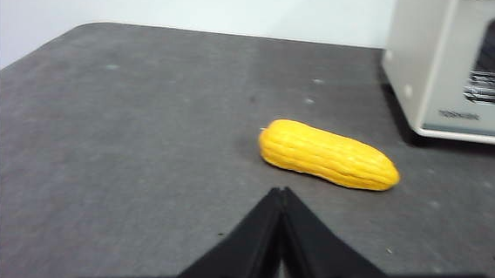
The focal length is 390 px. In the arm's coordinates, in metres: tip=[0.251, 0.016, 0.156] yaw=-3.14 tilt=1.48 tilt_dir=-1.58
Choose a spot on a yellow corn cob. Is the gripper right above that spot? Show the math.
Yellow corn cob: at (292, 145)
Where the gripper would land: below the image
Gap right in the image ≈ 0.021 m
Gap up in the image ≈ 0.227 m
Image right, in the arm's axes = (cos(yaw), sin(yaw)) = (cos(-3.14), sin(-3.14)) = (-1.000, -0.002)
Image up, in the arm's axes = (-sin(yaw), cos(yaw)) = (0.002, -1.000)
Move = gap right × image right + gap up × image up = 0.021 × (-1.000, -0.002) + 0.227 × (0.002, -1.000) = (-0.021, -0.227) m
Goal = tip + move = (0.251, 0.016) + (-0.021, -0.227) = (0.230, -0.211) m
Length of the move = √((-0.021)² + (-0.227)²) = 0.228 m
Lined up (within 0.02 m)? 0.228 ≥ 0.02, so no
